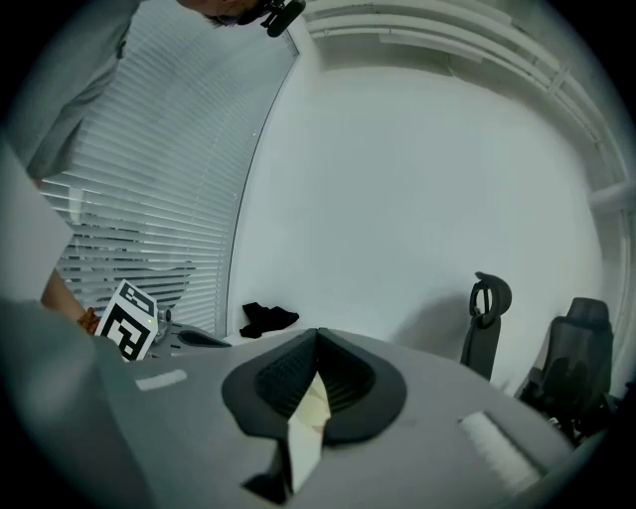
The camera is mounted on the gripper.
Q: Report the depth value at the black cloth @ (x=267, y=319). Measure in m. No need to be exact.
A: approx. 0.64 metres
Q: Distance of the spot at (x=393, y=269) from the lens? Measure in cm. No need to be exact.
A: approx. 61 centimetres
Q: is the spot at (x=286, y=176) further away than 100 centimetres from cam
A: no
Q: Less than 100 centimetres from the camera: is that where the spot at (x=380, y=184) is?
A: yes
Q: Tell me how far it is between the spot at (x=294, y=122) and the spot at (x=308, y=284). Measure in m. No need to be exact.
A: approx. 0.90 metres
